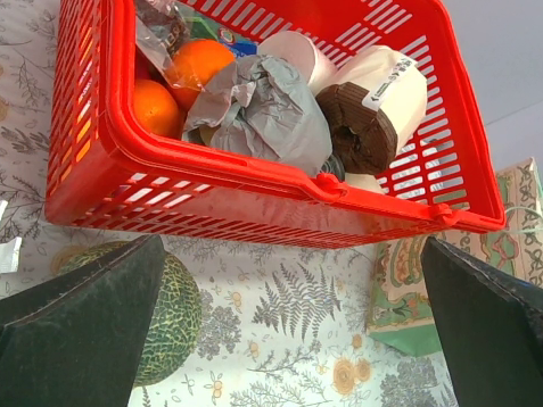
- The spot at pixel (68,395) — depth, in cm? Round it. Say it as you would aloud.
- Nine centimetres.
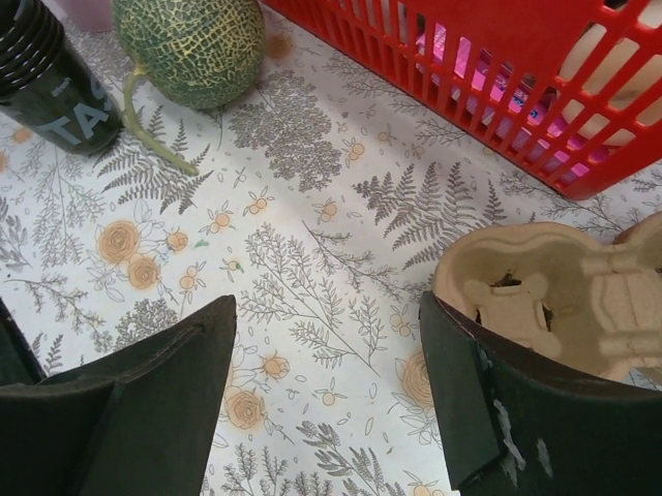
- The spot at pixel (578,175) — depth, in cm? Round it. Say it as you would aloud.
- Twenty-seven centimetres.
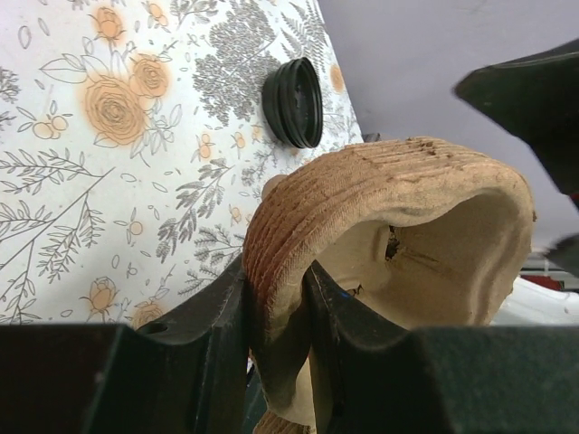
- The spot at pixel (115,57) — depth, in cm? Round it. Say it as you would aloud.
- Twenty-three centimetres.
